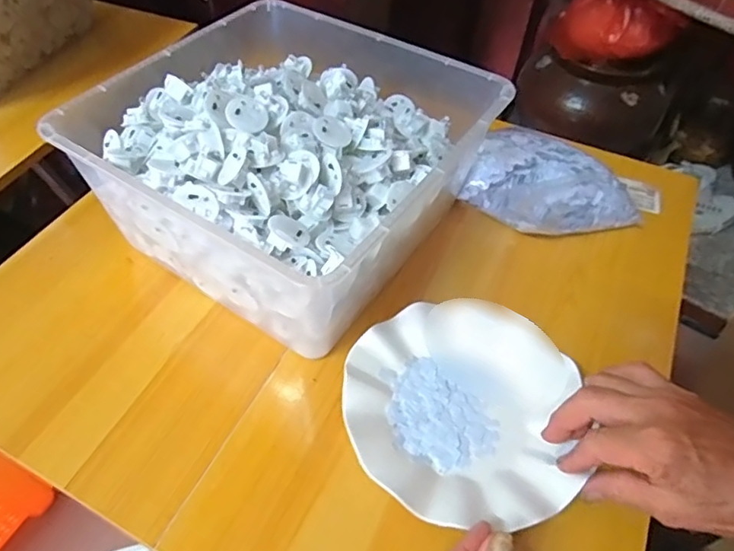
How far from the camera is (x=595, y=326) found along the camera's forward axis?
510mm

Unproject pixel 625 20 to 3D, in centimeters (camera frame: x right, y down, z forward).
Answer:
(47.5, -47.0, 104.0)

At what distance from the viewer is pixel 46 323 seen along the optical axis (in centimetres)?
45.8

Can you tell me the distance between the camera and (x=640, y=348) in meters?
0.491

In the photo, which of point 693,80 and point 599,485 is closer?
point 599,485

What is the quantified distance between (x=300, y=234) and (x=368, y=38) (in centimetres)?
26.2

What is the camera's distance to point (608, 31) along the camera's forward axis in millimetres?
1030

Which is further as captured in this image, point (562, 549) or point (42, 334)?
point (42, 334)

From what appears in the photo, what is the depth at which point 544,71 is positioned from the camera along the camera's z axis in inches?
46.75

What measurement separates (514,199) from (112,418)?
0.422m

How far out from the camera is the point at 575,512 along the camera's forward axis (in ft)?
1.290

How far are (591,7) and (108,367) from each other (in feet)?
3.457

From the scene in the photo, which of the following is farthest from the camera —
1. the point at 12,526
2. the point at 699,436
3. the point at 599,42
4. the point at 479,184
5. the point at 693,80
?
the point at 693,80

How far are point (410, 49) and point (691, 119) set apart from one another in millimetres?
1057

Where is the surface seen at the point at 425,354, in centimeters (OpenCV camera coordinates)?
(4.9, 6.6, 46.6)

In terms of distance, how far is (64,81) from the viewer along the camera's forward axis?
2.527 feet

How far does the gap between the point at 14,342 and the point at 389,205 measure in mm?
330

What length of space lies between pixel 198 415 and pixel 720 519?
1.149 feet

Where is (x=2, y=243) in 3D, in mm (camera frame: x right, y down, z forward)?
(-672, -60, 971)

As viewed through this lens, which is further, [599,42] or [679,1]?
[599,42]

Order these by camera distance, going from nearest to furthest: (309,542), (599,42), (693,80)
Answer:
1. (309,542)
2. (599,42)
3. (693,80)

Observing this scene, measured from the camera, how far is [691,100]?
4.135ft

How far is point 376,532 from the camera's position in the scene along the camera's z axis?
38.0 cm
